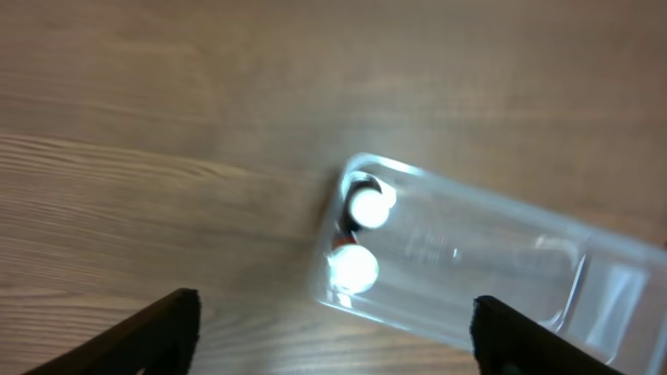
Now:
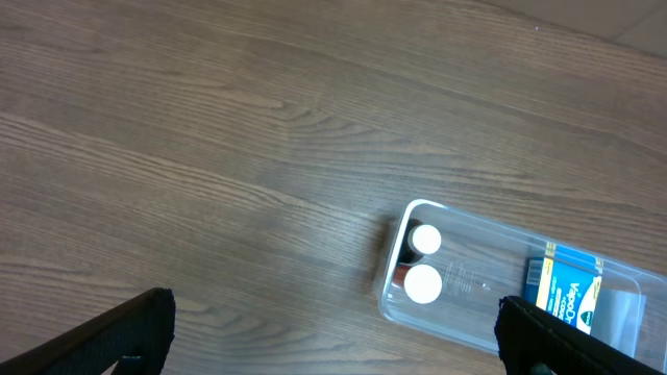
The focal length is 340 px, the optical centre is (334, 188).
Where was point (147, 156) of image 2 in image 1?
[42, 140]
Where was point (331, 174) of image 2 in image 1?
[271, 131]
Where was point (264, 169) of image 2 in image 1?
[187, 136]
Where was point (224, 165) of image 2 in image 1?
[138, 137]
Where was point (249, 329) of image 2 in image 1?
[202, 321]
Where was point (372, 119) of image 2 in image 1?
[314, 52]
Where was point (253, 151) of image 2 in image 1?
[171, 115]
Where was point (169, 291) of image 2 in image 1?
on the gripper
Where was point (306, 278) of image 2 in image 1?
[258, 258]
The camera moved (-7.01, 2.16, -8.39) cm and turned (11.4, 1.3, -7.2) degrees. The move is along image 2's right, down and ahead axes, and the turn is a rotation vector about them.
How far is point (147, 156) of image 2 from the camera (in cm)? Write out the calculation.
Match in image 1: (42, 140)
Lens distortion: small
With the camera's turn undone = (42, 140) rotated by (-11.4, -1.3, 7.2) degrees = (38, 171)
Parallax in x = 38 − 147 = -109 px
Pixels from centre = 38 − 334 = -296 px
Depth = (focal length × move right − pixels from centre × move ahead) ÷ parallax = (340 × (-7.01) − (-296) × (-8.39)) ÷ (-109) = (-2383.4 − 2483.44) ÷ (-109) = -4866.84 ÷ (-109) = 44.6 cm
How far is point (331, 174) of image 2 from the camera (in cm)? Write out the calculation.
Match in image 1: (271, 131)
Lens distortion: small
With the camera's turn undone = (271, 131) rotated by (-11.4, -1.3, 7.2) degrees = (267, 191)
Parallax in x = 267 − 331 = -64 px
Pixels from centre = 267 − 334 = -67 px
Depth = (focal length × move right − pixels from centre × move ahead) ÷ parallax = (340 × (-7.01) − (-67) × (-8.39)) ÷ (-64) = (-2383.4 − 562.13) ÷ (-64) = -2945.53 ÷ (-64) = 46.0 cm
